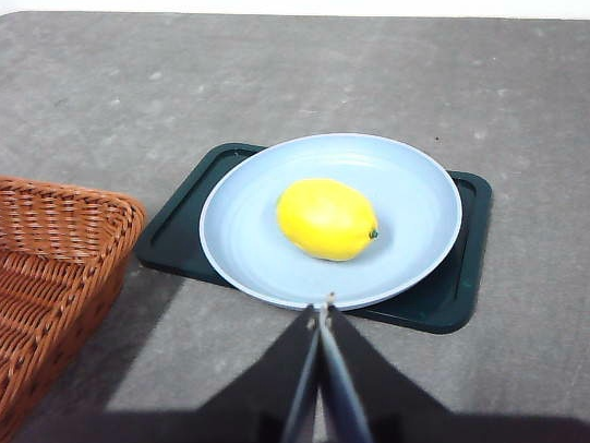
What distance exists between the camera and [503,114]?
48.9 centimetres

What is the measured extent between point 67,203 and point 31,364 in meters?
0.15

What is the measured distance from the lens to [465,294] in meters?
0.33

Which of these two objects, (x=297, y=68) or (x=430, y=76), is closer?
(x=430, y=76)

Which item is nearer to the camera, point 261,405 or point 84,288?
point 261,405

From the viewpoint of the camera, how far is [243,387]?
8.6 centimetres

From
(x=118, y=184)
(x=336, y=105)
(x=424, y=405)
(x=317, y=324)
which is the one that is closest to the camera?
(x=424, y=405)

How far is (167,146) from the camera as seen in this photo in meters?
0.53

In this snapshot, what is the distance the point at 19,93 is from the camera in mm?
666

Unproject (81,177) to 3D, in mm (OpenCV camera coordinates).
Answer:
(-213, -44, 506)

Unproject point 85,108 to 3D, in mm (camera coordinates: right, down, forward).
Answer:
(-252, -137, 612)

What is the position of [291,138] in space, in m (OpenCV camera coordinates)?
(-0.003, -0.087, 0.510)

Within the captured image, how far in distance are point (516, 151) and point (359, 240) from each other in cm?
20.9

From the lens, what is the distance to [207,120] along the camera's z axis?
1.823 ft

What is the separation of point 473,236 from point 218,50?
472mm

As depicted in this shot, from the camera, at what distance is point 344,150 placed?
0.44 meters

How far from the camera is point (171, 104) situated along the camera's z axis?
0.59 meters

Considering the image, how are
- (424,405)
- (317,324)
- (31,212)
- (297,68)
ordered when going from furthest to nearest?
(297,68), (31,212), (317,324), (424,405)

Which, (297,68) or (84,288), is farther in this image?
(297,68)

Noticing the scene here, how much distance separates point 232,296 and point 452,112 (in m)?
0.30

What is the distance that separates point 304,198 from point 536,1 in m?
0.49

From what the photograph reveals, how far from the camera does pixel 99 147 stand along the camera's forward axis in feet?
1.78

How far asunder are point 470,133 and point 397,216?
0.486ft
